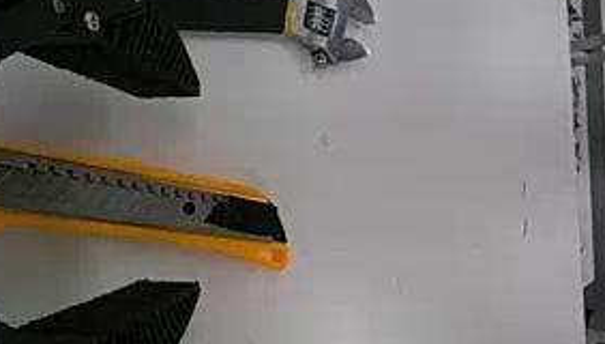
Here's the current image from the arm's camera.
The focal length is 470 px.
Could you work out the distance between the surface at (x=69, y=207) and the surface at (x=397, y=76)? Roughly is fine.
Answer:
about 8 inches
How far is the surface at (x=140, y=237) from me, looking through this camera? Roughly is fine.
Answer:
about 8 inches
From this vantage point, how far off is the surface at (x=69, y=207)? Roughly is fine.
Answer:
about 7 inches
What is the distance between the camera and the surface at (x=91, y=192)? Roughly is fine.
Answer:
about 7 inches
Give me the range from the camera to the surface at (x=447, y=241). Roughly is fine.
Answer:
about 13 inches
Who is nearer to the camera, the surface at (x=9, y=76) or the surface at (x=176, y=99)?
Answer:
the surface at (x=9, y=76)
What's the camera's distance to the surface at (x=397, y=76)? Roughly is fine.
Answer:
about 12 inches
